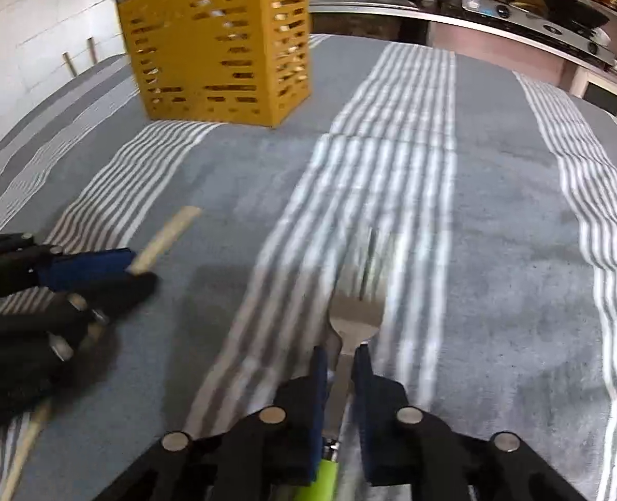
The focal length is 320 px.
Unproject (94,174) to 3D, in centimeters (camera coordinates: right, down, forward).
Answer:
(-18.2, -6.7, 22.1)

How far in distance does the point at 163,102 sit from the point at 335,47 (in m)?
0.241

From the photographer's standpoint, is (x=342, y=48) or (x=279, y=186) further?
(x=342, y=48)

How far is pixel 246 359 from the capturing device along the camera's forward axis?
0.122 meters

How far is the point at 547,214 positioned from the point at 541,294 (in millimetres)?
65

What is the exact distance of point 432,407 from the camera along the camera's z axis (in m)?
0.101

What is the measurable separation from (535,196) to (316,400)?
186 millimetres

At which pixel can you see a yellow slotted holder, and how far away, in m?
(218,42), 0.192 m

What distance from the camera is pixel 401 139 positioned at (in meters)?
0.209

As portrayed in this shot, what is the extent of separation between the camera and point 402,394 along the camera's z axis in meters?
0.086

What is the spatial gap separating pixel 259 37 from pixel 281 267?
0.525 ft

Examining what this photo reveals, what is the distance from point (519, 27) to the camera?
2.285 feet

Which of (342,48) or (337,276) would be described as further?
(342,48)

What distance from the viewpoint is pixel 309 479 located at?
60mm

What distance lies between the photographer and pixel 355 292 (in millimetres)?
137

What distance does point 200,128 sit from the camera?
240 mm

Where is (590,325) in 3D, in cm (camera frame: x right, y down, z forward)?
(14.0, 3.5, 10.9)

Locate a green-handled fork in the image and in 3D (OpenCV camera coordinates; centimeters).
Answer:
[356,315], at (2.0, 2.7, 13.0)

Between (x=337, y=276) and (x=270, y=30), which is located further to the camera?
(x=270, y=30)
